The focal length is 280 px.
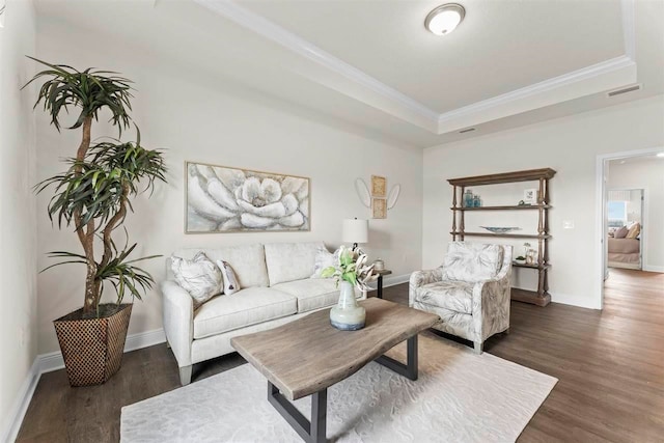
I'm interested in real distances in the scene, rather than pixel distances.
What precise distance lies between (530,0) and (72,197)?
11.9ft

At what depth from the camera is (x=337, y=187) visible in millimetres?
4227

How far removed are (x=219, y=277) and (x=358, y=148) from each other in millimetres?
2971

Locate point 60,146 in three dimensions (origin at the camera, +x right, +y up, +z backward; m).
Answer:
(-2.18, 0.60, -2.24)

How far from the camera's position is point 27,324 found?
1.86 meters

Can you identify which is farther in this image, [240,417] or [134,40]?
[134,40]

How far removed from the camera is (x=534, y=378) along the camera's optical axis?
2082 mm

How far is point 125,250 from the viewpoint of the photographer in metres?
2.53

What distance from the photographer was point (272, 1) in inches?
88.4

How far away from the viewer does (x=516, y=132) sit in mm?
4477

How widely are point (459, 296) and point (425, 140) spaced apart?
10.8ft

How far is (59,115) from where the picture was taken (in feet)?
7.33

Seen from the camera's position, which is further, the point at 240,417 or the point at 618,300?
the point at 618,300

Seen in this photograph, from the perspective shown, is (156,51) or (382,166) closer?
(156,51)

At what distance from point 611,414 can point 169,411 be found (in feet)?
8.92

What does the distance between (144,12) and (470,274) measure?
3.72m

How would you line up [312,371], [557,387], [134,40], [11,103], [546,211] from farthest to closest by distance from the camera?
[546,211] > [134,40] > [557,387] > [11,103] > [312,371]

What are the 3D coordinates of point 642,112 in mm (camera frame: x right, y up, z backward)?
(3875, 1359, -3473)

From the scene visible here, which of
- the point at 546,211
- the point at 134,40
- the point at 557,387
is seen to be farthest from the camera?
the point at 546,211

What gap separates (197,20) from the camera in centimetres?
219

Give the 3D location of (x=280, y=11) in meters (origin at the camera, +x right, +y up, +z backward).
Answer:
(-0.43, 1.77, -2.35)

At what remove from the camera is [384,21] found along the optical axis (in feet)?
8.01

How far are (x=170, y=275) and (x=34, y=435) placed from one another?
4.06ft
